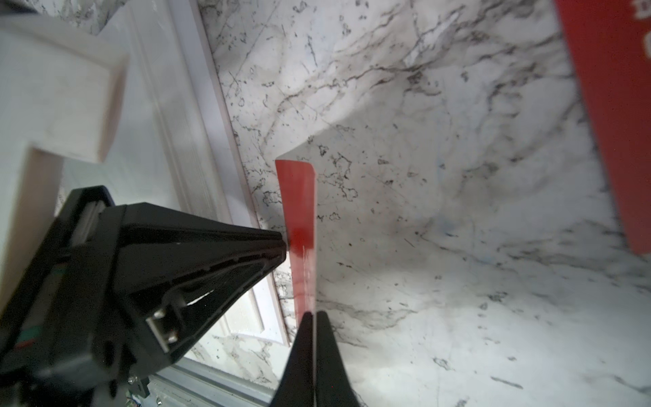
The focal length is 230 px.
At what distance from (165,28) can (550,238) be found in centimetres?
23.4

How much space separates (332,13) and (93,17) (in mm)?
236

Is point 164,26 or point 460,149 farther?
point 164,26

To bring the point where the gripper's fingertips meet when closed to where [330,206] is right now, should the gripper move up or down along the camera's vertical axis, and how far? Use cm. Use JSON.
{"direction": "up", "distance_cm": 4.6}

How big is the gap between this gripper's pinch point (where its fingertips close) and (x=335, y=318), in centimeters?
5.7

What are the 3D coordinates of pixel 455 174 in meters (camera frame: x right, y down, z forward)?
(0.060, -0.009, 0.099)

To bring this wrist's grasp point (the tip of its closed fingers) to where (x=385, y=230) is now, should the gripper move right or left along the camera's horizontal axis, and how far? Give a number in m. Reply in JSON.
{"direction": "right", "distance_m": 0.035}

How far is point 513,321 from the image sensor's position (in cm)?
10.1

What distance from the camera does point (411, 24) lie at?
95mm

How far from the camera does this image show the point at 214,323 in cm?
11.9

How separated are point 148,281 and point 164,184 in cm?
11.2

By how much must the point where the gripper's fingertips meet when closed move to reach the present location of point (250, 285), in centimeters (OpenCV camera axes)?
(-3.8, -0.4, 3.3)

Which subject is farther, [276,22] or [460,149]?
[276,22]

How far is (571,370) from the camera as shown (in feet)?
0.313

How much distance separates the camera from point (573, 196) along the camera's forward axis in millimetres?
83

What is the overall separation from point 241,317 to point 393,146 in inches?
6.46

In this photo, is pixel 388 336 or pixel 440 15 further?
pixel 388 336

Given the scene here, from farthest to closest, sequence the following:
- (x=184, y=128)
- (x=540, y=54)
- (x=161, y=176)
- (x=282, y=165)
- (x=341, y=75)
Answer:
(x=161, y=176)
(x=184, y=128)
(x=282, y=165)
(x=341, y=75)
(x=540, y=54)

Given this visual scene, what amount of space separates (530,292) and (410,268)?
0.047 meters

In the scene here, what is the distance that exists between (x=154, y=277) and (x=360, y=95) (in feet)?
0.386

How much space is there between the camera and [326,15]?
0.360ft

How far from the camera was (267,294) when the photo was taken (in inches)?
6.56

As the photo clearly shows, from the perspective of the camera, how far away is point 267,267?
0.131 metres

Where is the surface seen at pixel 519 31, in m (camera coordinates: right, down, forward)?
(0.072, -0.055, 0.081)

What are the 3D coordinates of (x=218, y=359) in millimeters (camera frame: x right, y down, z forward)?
(-97, 149, 224)

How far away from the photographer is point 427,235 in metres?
0.110

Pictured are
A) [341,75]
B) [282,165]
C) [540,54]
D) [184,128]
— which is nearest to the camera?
[540,54]
